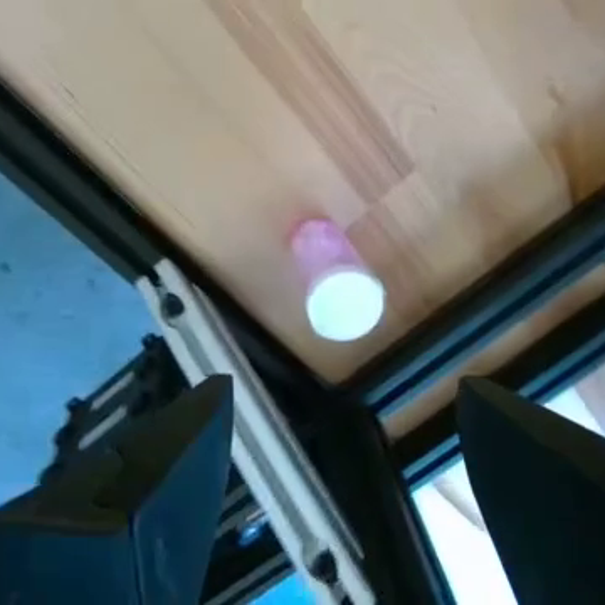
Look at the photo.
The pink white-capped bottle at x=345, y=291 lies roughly 75 mm from the fingertips.
